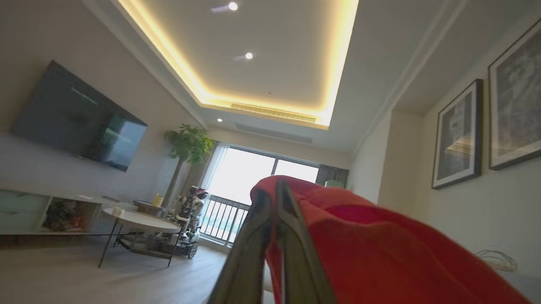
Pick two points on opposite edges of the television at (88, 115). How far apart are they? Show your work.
Physical span ~ 60.7 cm
Endpoints: (67, 151), (101, 94)
Span in the image = sqrt((101 - 67)**2 + (151 - 94)**2) = 66 px
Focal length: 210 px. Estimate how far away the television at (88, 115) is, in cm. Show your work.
Distance from the camera = focal length * physical span / span in the image = 210 * 60.7 / 66 = 193.1 cm
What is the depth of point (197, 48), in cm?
204.0
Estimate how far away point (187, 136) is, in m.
2.94
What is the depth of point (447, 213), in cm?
114.1
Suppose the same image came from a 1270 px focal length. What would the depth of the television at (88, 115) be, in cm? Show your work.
Distance from the camera = focal length * physical span / span in the image = 1270 * 60.7 / 66 = 1168.0 cm
